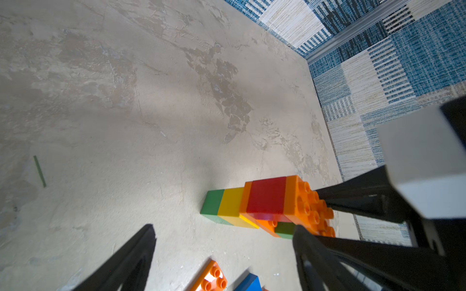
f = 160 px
Operator: how far r the fingers from the yellow brick at pixel 228,209
Robot: 86mm from the fingertips.
Operator: Before grasping the green brick at pixel 214,196, should you move the gripper right? (yes/no)
Robot: No.
Operator: Going 40mm along the direction the fingers point: short of the green brick at pixel 214,196 still? (yes/no)
Robot: Yes.
